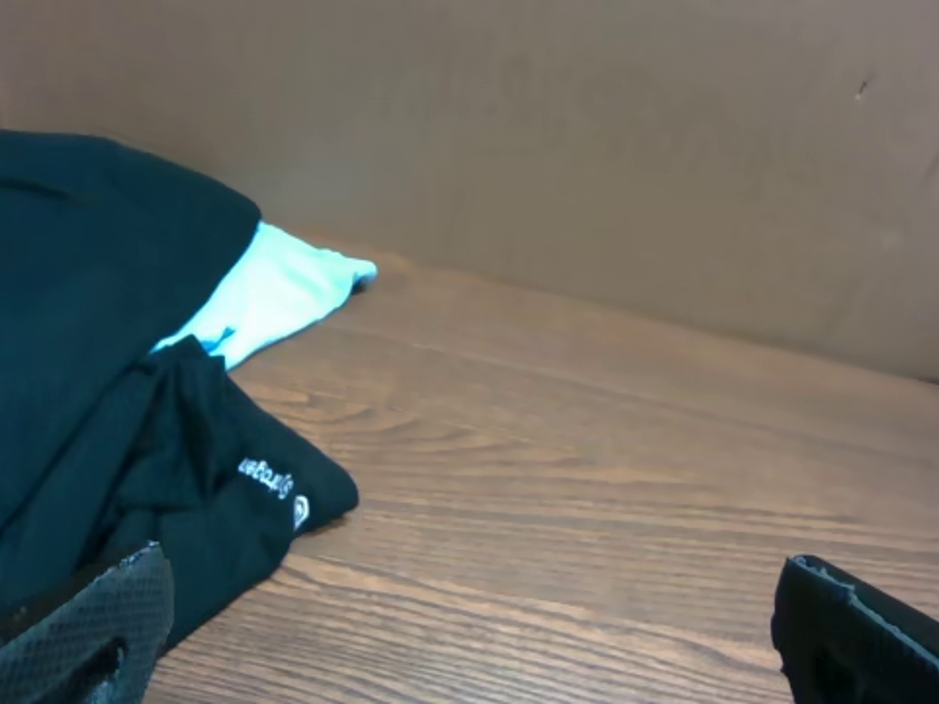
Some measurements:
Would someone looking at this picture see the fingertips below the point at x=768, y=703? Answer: No.
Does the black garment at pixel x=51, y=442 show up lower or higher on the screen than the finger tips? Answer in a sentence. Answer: The black garment at pixel x=51, y=442 is higher in the image.
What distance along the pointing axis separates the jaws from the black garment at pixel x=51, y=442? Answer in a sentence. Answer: Projected onto the approach axis, the distance from the fingertips to the black garment at pixel x=51, y=442 comes to 6.5 inches.
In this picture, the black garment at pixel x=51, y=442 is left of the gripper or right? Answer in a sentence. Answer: To grasp the black garment at pixel x=51, y=442, the jaws have to slide left.
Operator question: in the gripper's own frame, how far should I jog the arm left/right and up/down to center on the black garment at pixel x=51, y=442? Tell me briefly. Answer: It's 7.5 inches left and 3.5 inches down.
